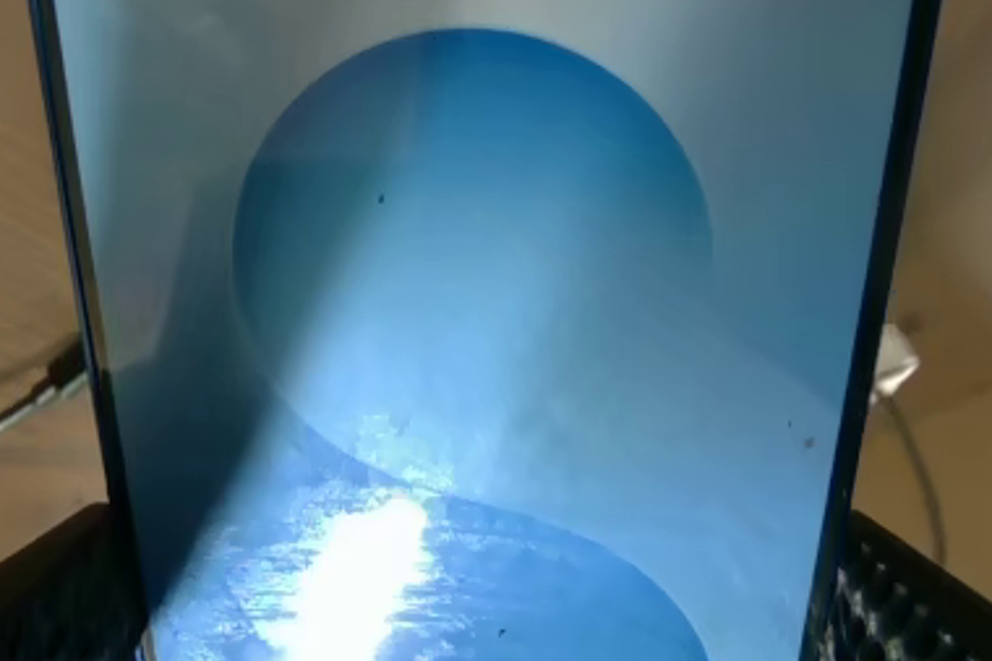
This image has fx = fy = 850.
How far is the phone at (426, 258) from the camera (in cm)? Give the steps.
True span ≈ 7.5 cm
Edge pixels: (74, 258), (891, 258)
Span in pixels = 891 − 74 = 817 px
Distance = focal length × true span ÷ span in pixels = 850 × 7.5 ÷ 817 = 7.8 cm
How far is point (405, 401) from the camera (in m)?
0.082
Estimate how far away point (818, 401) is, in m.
0.081
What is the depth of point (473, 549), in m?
0.087
